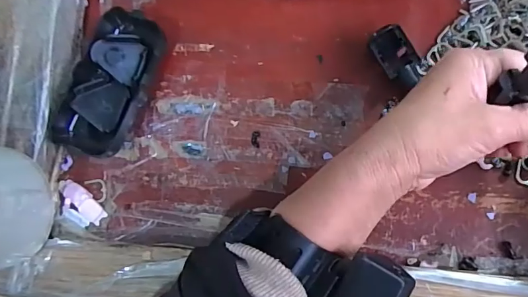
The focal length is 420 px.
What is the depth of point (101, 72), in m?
0.30
